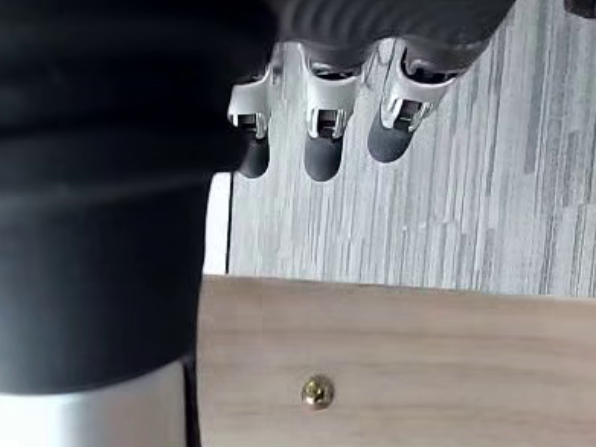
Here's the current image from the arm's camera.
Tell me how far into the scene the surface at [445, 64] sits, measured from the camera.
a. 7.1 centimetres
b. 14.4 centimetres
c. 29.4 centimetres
b.
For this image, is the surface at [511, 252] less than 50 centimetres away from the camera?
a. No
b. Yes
a.
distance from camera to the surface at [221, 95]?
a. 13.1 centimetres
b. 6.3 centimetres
b.
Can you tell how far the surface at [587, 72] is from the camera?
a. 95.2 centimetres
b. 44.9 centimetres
a.
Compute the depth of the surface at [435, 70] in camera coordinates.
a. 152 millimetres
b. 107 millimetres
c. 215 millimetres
a.
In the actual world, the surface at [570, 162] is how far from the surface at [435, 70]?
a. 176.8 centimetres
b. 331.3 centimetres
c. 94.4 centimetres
c.
